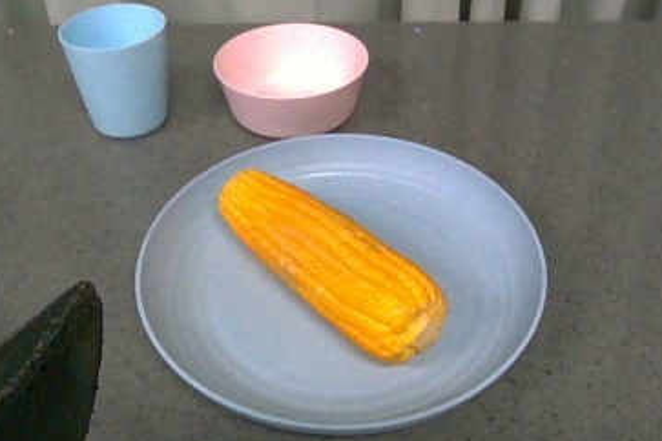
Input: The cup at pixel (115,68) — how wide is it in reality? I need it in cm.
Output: approximately 6.6 centimetres
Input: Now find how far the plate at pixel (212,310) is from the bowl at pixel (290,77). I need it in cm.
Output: approximately 26.0 centimetres
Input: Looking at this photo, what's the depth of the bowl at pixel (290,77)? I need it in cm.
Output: approximately 60.6 centimetres
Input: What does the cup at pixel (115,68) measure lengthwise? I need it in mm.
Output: approximately 102 millimetres
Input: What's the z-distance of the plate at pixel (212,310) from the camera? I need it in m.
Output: approximately 0.391 metres
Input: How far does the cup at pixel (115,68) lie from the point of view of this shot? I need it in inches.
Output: approximately 19.8 inches
